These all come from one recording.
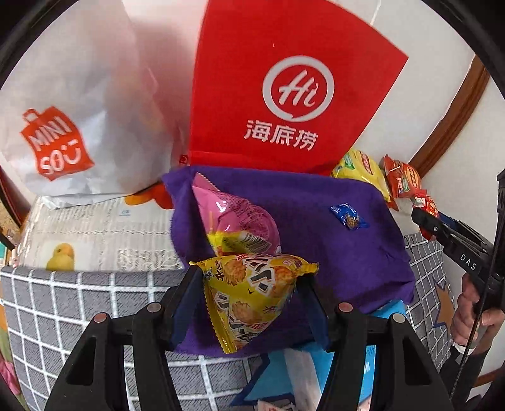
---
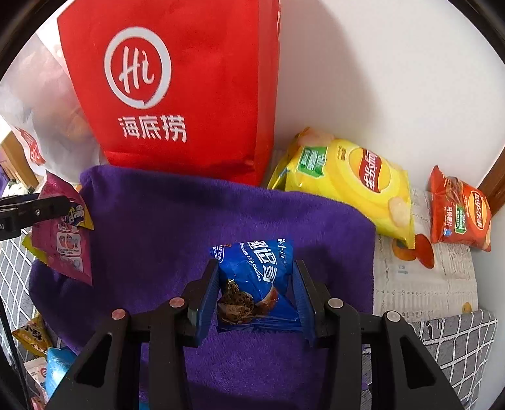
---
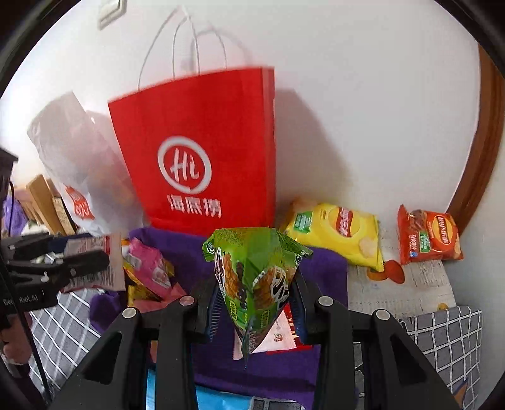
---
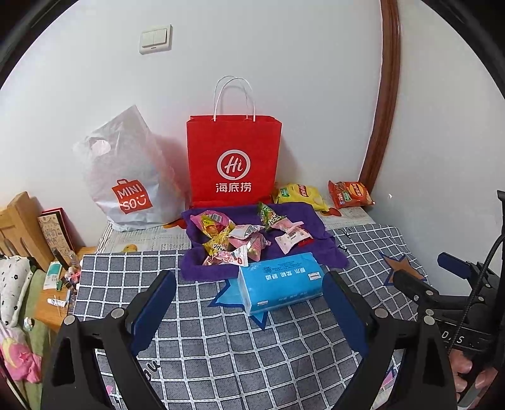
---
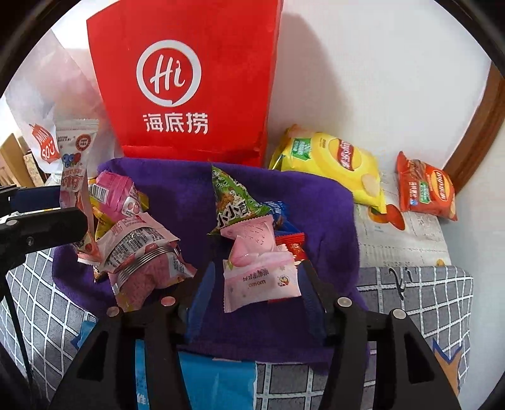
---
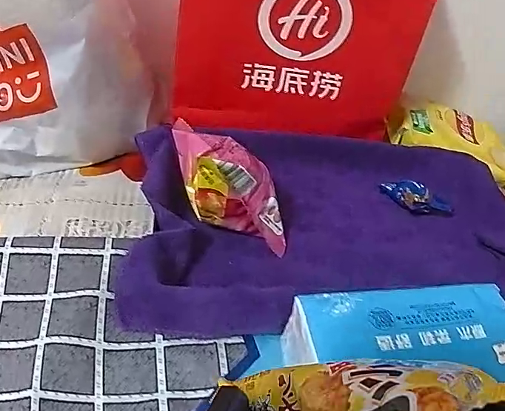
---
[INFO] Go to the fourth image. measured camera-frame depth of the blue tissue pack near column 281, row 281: 32 cm
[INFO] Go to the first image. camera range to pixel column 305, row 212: 27 cm
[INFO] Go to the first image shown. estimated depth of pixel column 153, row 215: 22 cm
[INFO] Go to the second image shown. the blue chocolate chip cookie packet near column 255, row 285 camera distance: 10 cm
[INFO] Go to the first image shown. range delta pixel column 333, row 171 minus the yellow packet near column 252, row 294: 22 cm
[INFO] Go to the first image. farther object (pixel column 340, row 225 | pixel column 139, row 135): pixel column 340, row 225
